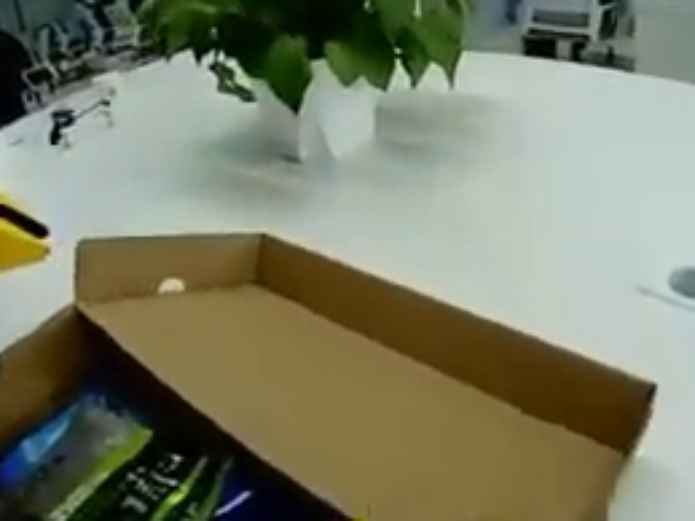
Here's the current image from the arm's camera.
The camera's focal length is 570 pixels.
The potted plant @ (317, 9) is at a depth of 54.6 cm.
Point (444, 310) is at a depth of 32.5 cm.
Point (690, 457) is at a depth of 25.4 cm.
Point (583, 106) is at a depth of 73.4 cm.
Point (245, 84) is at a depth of 77.0 cm.
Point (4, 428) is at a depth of 29.2 cm.
